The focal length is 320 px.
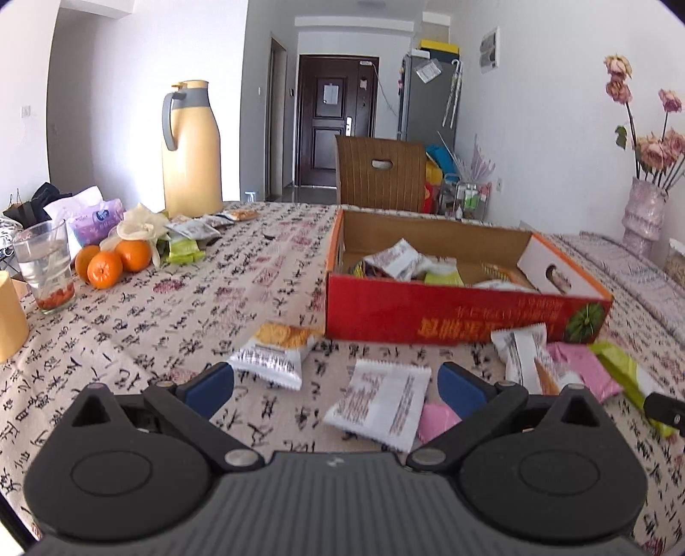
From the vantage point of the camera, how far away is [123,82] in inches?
86.56

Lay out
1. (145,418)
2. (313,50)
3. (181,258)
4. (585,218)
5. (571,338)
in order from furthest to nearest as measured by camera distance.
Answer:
(313,50), (585,218), (181,258), (571,338), (145,418)

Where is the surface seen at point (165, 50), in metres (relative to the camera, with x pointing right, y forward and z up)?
(-1.620, 2.077, 2.228)

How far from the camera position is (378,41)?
3.65 metres

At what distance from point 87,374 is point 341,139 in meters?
1.19

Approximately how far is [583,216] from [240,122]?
8.724 feet

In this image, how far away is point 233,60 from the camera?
2177 mm

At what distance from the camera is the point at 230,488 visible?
0.05 metres

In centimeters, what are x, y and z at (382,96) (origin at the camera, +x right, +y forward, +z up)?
(68.7, 412.0, 281.7)

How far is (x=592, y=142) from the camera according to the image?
870 mm

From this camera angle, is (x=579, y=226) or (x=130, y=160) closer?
(x=579, y=226)

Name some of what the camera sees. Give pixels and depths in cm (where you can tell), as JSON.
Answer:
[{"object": "glass", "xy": [43, 265]}, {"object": "yellow thermos", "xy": [191, 150], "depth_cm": 58.1}, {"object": "white cracker packet", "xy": [274, 353], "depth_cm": 24.5}, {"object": "white printed packet", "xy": [381, 402], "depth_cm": 21.2}, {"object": "wooden chair", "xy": [379, 175], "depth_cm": 124.4}]

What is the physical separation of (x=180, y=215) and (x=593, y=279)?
0.70 m

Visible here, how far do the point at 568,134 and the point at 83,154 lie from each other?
4281 millimetres

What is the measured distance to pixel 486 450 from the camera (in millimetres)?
58

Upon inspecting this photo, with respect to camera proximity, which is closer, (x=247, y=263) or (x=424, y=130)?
(x=247, y=263)

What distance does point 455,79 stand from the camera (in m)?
2.49

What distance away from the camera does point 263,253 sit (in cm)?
48.3
